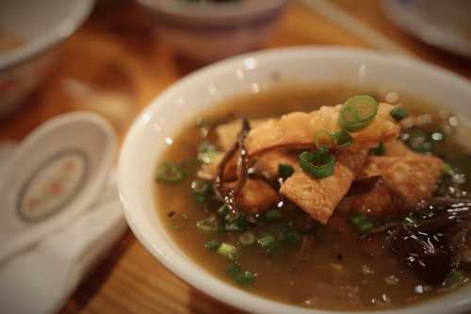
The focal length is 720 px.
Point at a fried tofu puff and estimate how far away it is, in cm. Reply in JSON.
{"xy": [317, 123], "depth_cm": 29.0}
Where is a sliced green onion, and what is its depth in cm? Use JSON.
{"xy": [357, 113], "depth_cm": 28.0}
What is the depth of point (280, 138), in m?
0.299
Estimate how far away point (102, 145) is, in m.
0.388
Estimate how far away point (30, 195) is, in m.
0.375
